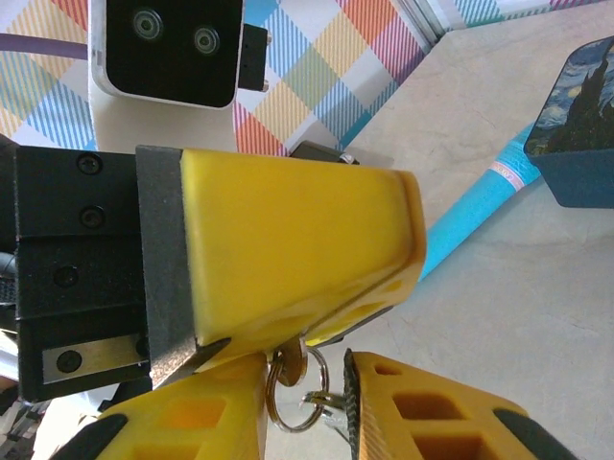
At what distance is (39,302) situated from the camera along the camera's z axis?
0.310ft

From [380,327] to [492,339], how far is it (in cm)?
12.0

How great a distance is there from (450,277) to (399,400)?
33.5 centimetres

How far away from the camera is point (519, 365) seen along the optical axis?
0.29 m

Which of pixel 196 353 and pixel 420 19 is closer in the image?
pixel 196 353

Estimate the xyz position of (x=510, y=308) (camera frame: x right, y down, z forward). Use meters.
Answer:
(0.176, 0.065, 0.317)

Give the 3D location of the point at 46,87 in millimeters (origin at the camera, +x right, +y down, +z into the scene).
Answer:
(-400, -225, 583)

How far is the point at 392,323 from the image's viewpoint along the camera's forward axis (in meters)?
0.40

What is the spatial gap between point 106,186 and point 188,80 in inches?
1.72

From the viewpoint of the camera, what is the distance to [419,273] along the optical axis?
2.60 inches

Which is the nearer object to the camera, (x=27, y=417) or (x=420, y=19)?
(x=420, y=19)

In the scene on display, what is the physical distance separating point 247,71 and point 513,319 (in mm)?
292

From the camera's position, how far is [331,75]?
744 millimetres

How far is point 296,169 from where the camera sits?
0.06m

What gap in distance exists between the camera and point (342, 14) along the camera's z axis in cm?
71.3

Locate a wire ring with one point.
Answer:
(271, 401)

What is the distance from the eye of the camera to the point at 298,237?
0.195 feet

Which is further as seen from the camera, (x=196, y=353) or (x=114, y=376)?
(x=114, y=376)
